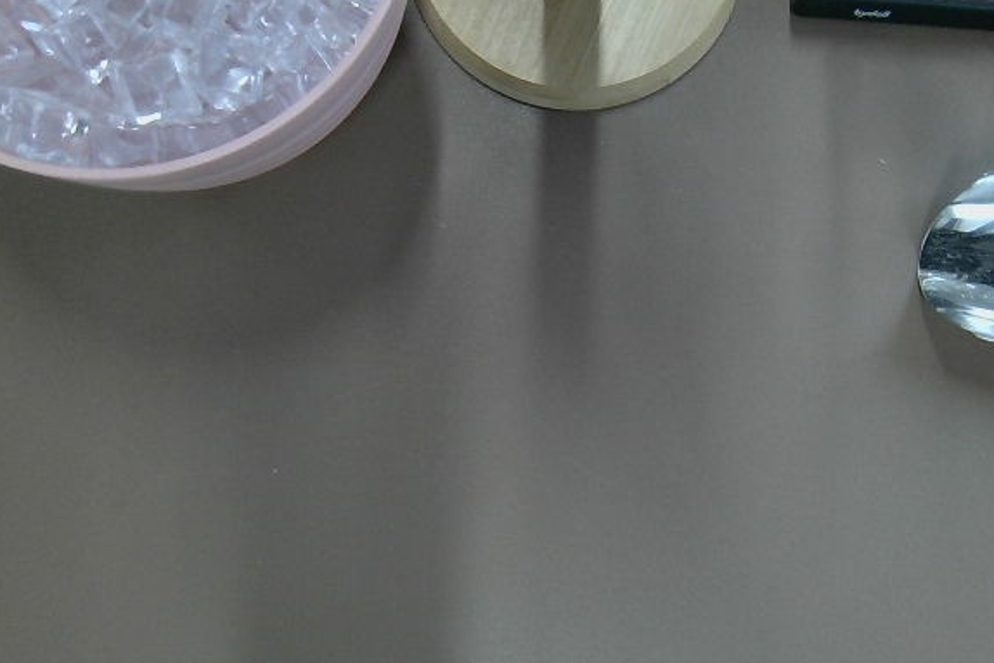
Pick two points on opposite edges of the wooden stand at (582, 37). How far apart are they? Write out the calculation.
True size ≈ 12.3 cm
Opposite edges: (437, 37), (717, 37)
Apparent size = 717 - 437 = 280 px
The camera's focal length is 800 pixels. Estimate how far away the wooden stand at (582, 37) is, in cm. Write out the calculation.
Depth = focal length × true size / apparent size = 800 × 12.3 / 280 = 35.1 cm
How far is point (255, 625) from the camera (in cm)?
33.5
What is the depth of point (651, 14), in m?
0.35
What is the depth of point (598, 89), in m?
0.35
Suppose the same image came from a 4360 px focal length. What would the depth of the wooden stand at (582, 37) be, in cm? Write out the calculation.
Depth = focal length × true size / apparent size = 4360 × 12.3 / 280 = 191.5 cm
